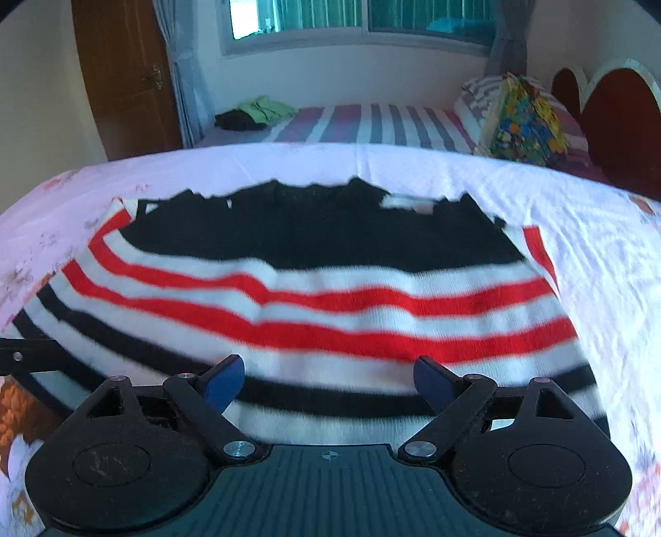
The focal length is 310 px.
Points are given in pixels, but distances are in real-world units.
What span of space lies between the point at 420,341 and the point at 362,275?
0.187ft

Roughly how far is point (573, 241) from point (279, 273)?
0.302m

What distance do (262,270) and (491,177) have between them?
1.049ft

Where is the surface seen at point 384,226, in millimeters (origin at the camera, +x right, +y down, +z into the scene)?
(44, -50, 252)

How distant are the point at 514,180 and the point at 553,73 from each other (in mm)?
1678

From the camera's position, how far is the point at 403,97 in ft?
4.783

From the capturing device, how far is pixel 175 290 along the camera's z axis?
0.190 metres

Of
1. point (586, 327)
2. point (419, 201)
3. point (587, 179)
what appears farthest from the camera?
point (587, 179)

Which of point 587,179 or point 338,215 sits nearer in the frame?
point 338,215

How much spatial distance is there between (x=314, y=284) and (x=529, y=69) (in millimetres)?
1909

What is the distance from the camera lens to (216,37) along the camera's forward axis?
1.259 m

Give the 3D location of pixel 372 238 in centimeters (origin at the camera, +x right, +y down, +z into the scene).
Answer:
(3.1, -3.6, 23.6)

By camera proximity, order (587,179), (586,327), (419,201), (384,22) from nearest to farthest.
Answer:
(586,327), (419,201), (587,179), (384,22)

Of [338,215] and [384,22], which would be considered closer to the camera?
[338,215]

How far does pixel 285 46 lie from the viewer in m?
1.323

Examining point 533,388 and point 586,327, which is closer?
point 533,388

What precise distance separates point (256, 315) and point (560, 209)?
368 mm

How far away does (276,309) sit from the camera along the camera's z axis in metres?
0.178

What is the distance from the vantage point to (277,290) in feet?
0.620

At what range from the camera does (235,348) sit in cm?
16.0

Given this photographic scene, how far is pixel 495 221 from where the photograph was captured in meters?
0.261

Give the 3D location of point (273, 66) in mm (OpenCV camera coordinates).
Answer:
(-328, -1224, 1385)

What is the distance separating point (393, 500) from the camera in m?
0.043
